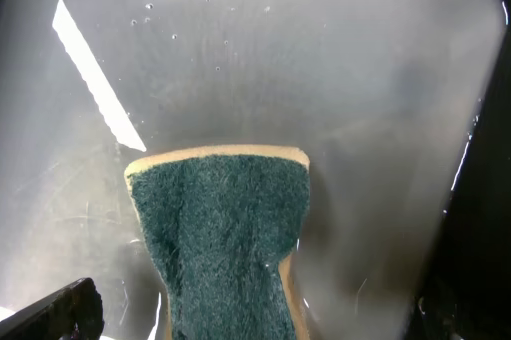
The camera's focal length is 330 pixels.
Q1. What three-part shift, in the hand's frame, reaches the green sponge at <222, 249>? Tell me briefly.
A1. 1.0 centimetres to the left, 1.5 centimetres up and 0.2 centimetres forward, relative to the hand.

